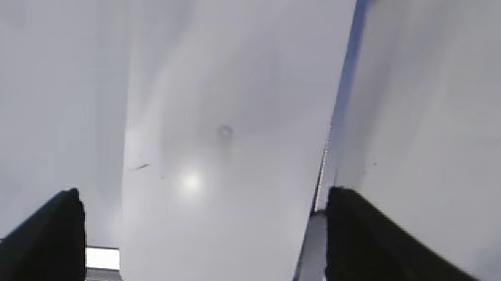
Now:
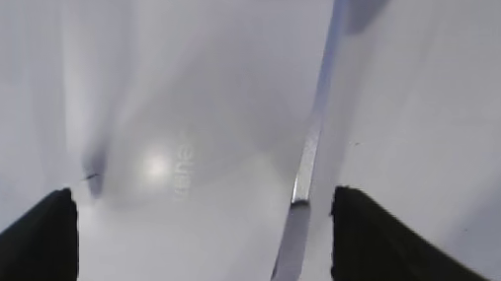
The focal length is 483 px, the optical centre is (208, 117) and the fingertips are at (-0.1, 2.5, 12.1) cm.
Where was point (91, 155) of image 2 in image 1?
[144, 146]
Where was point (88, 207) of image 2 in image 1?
[135, 197]
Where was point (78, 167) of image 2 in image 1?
[133, 156]
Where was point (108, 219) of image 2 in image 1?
[151, 210]
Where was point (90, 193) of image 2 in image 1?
[139, 183]
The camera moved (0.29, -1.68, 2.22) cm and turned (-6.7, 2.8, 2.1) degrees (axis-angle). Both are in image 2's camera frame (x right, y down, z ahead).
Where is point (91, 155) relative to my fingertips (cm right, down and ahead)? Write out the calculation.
Match in image 1: (144, 146)
Lens distortion: small
Without the rotation = (144, 146) rotated by (6.7, -2.8, -2.1) degrees = (120, 92)
Shift in y = 92 - 155 = -63 px
Pixels from centre = 92 - 117 = -25 px
Depth = (focal length · move down - pixels from centre · move ahead) / shift = (483 · (-1.68) - (-25) · 2.22) / (-63) = (-811.44 - (-55.5)) / (-63) = -755.94 / (-63) = 12.0 cm
Right of the camera = (x - centre x) · depth / focal length = (91 - 208) · 12.0 / 483 = -2.9 cm
Down from the camera = (y - centre y) · depth / focal length = (155 - 117) · 12.0 / 483 = 0.9 cm
From the fingertips = (right, down, depth) - fingertips = (-2.9, 0.9, 12.0) - (-0.1, 2.5, 12.1) = (-2.8, -1.6, -0.1) cm
Would closing now pinch that exact spot? maybe
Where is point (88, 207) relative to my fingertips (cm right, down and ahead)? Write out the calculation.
Match in image 1: (135, 197)
Lens distortion: small
Without the rotation = (135, 197) rotated by (6.7, -2.8, -2.1) degrees = (114, 143)
Shift in y = 143 - 207 = -64 px
Pixels from centre = 143 - 117 = 26 px
Depth = (focal length · move down - pixels from centre · move ahead) / shift = (483 · (-1.68) - 26 · 2.22) / (-64) = (-811.44 - 57.72) / (-64) = -869.16 / (-64) = 13.6 cm
Right of the camera = (x - centre x) · depth / focal length = (88 - 208) · 13.6 / 483 = -3.4 cm
Down from the camera = (y - centre y) · depth / focal length = (207 - 117) · 13.6 / 483 = 2.5 cm
From the fingertips = (right, down, depth) - fingertips = (-3.4, 2.5, 13.6) - (-0.1, 2.5, 12.1) = (-3.3, 0.0, 1.5) cm
Would closing now pinch that exact spot? maybe
